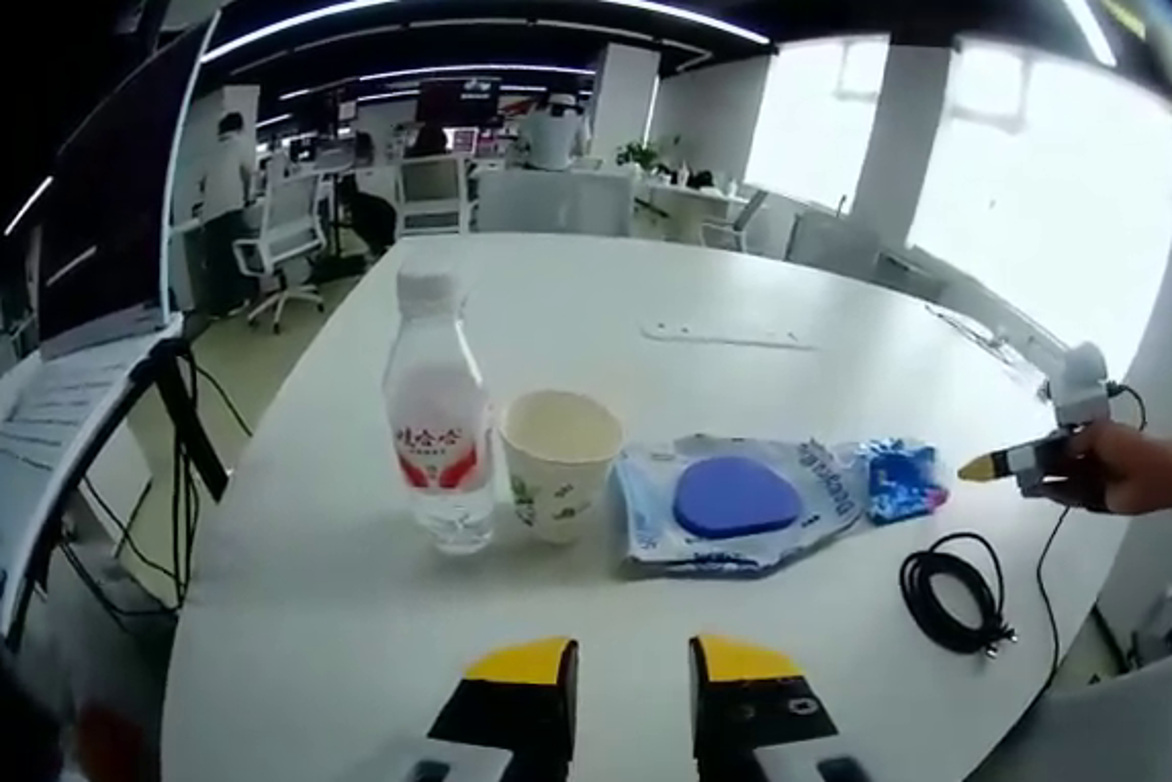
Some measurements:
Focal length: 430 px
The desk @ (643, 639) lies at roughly 23.6 centimeters from the camera.
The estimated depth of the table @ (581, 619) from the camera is 24.0 centimeters.
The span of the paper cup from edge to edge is 6.4 centimeters.
